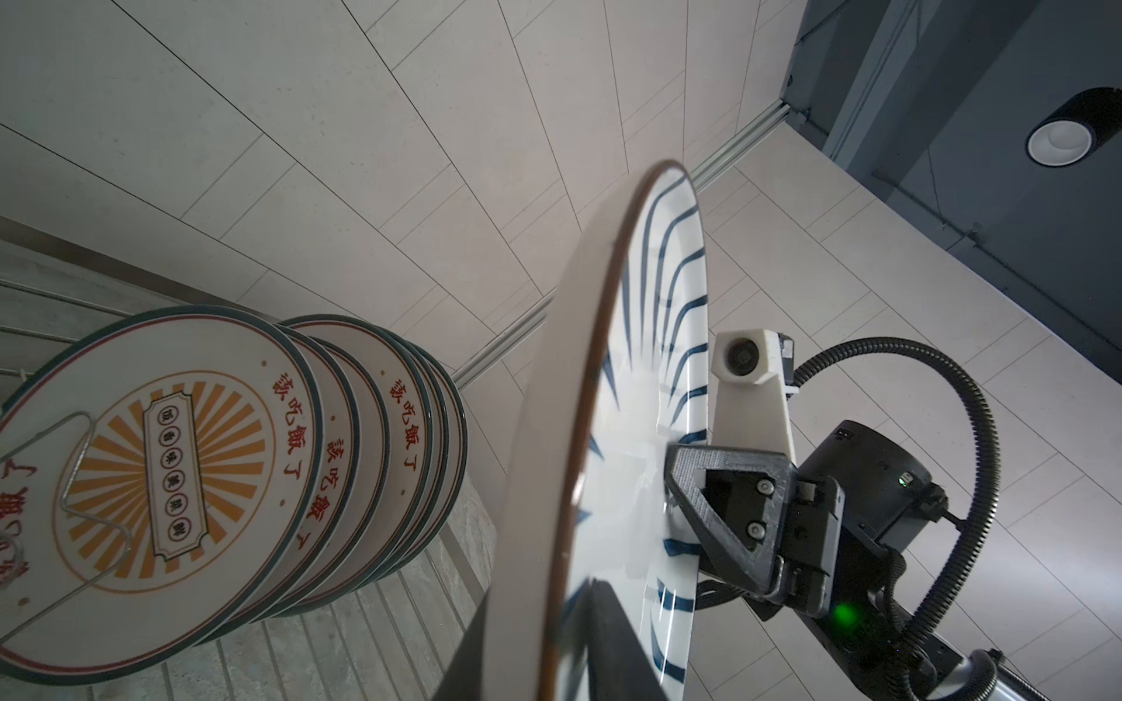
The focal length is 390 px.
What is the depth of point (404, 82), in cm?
41.8
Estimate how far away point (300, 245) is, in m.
0.488
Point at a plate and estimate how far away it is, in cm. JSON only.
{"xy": [189, 381], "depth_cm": 23.6}
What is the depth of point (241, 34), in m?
0.328
